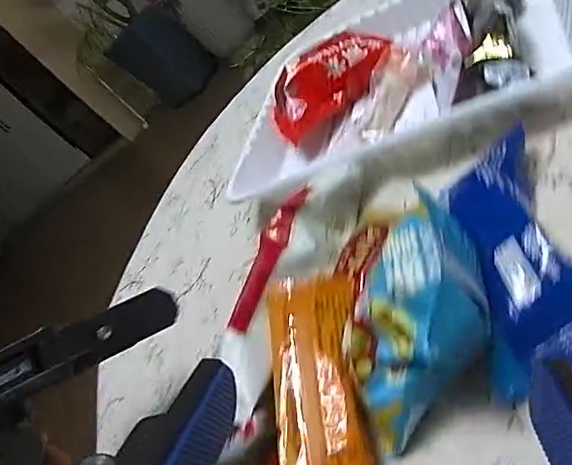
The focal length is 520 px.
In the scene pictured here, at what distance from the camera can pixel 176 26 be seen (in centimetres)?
243.8

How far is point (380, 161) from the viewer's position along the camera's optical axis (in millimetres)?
317

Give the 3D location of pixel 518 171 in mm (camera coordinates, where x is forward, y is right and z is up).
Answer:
(221, 108, 29)

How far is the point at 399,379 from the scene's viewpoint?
0.580 ft

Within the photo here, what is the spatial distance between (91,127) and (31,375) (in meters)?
3.345

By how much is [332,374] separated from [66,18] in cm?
320.9

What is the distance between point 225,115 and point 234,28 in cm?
190.7

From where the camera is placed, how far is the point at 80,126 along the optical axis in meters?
3.209

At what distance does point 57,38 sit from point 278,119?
2952 millimetres

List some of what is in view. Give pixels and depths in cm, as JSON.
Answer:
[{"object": "orange packet", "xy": [325, 405], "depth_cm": 20.5}, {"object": "light-blue packet", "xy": [421, 313], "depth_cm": 16.6}, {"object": "blue packet", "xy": [534, 280], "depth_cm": 17.4}]

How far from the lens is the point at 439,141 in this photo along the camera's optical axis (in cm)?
28.3

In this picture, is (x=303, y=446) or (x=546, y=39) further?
(x=546, y=39)

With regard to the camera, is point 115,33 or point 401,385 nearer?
point 401,385

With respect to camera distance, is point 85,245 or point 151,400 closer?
point 151,400

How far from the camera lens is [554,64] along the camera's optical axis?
10.40 inches

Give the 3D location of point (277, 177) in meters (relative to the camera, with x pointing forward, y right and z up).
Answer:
(0.406, -0.007, 0.044)

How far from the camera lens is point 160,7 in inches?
92.45

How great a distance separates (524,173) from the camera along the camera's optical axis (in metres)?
0.240
